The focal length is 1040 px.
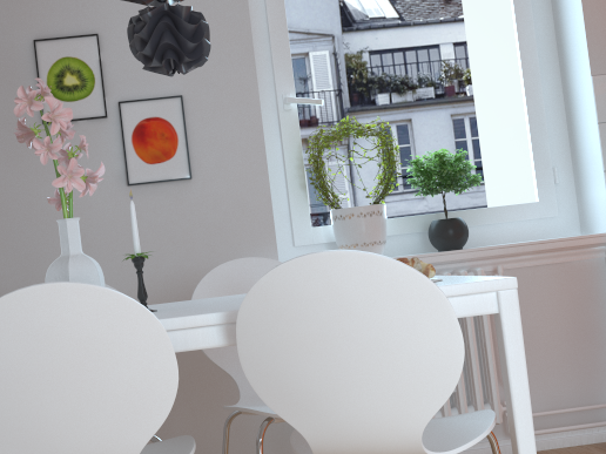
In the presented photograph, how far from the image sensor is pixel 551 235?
14.3 feet

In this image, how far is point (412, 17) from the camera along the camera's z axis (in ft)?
14.1

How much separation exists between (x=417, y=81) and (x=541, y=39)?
1.84ft

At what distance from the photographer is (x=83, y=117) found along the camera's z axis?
12.7 ft

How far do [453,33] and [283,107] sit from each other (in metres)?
0.77

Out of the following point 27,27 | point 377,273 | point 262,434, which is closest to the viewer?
point 377,273

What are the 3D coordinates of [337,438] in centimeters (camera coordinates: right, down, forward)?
(7, 41, 204)

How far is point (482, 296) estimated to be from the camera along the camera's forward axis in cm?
217

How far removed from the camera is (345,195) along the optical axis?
4.22m

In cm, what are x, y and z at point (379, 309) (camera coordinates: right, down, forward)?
(14, 15, 193)

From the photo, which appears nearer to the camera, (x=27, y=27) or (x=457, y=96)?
(x=27, y=27)

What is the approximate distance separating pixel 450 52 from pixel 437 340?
2.58 meters

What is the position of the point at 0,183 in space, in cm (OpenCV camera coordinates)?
(-113, -16, 382)

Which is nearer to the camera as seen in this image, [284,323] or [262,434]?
[284,323]

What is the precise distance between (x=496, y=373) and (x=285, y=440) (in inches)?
32.5

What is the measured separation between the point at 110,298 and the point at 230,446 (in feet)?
7.02

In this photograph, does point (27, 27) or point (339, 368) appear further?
point (27, 27)

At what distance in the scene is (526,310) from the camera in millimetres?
4153

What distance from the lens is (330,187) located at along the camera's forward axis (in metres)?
4.21

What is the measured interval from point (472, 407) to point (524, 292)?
0.50 metres

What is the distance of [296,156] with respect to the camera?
13.7ft

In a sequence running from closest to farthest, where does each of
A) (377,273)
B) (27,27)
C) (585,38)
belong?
(377,273) < (27,27) < (585,38)

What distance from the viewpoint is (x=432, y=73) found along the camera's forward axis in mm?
4302
